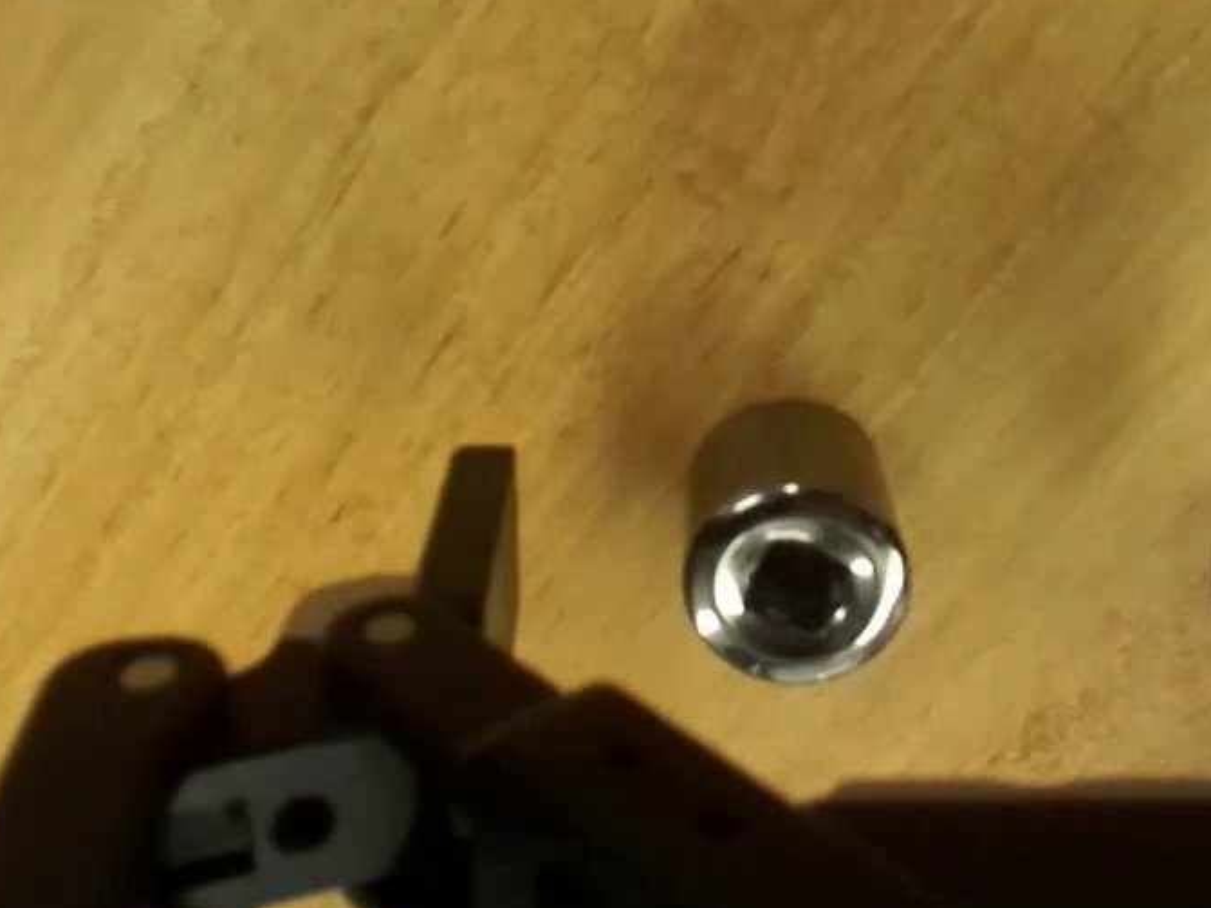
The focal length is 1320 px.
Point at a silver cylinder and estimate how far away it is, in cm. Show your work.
Location: (796, 578)
Opposite edges: (796, 401), (796, 683)
Apparent size = 683 - 401 = 282 px
Actual size ~ 3.6 cm
Distance from the camera = focal length * actual size / apparent size = 1320 * 3.6 / 282 = 16.9 cm
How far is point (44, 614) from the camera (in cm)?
19.5
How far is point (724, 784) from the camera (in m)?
0.087
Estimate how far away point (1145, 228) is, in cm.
16.7
